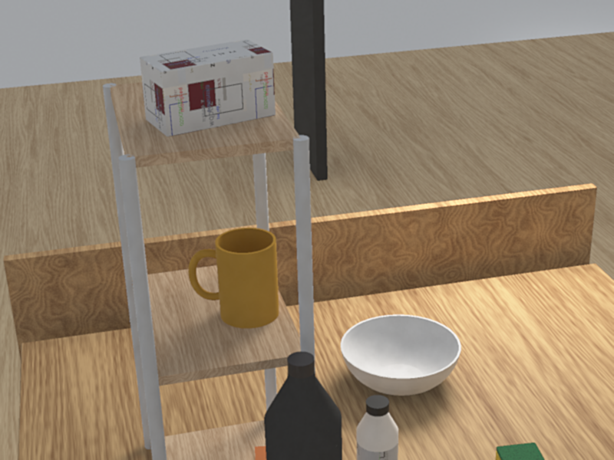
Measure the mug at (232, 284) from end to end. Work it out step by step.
Physical size ≈ 11.9 cm
Endpoints: (230, 230), (235, 327)
Apparent size = √((235 - 230)² + (327 - 230)²) = 97 px
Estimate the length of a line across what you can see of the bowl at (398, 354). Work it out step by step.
Physical size ≈ 18.3 cm
Endpoints: (342, 354), (459, 354)
Apparent size = 459 - 342 = 117 px
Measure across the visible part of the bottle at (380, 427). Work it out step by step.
Physical size ≈ 5.2 cm
Endpoints: (357, 427), (397, 427)
Apparent size = 397 - 357 = 40 px
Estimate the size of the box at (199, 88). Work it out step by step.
Physical size ≈ 14.4 cm
Endpoints: (143, 98), (273, 77)
Apparent size = √((273 - 143)² + (98 - 77)²) = 132 px
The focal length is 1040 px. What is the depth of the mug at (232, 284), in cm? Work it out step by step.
Distance = focal length · physical size / apparent size = 1040 · 11.9 / 97 = 127.6 cm
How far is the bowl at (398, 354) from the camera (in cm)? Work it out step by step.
Distance = focal length · physical size / apparent size = 1040 · 18.3 / 117 = 162.7 cm
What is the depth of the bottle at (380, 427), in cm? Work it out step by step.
Distance = focal length · physical size / apparent size = 1040 · 5.2 / 40 = 135.2 cm
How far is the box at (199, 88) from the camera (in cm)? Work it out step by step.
Distance = focal length · physical size / apparent size = 1040 · 14.4 / 132 = 113.5 cm
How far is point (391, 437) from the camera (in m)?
1.34
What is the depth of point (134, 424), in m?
1.56
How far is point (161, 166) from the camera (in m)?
4.52
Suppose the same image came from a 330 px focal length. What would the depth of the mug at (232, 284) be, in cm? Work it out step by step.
Distance = focal length · physical size / apparent size = 330 · 11.9 / 97 = 40.5 cm
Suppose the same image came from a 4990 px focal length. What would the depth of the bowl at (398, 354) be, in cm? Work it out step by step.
Distance = focal length · physical size / apparent size = 4990 · 18.3 / 117 = 780.5 cm
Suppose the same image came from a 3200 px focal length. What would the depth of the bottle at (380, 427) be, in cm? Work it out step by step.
Distance = focal length · physical size / apparent size = 3200 · 5.2 / 40 = 416.0 cm
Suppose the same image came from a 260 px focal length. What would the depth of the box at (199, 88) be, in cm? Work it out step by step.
Distance = focal length · physical size / apparent size = 260 · 14.4 / 132 = 28.4 cm
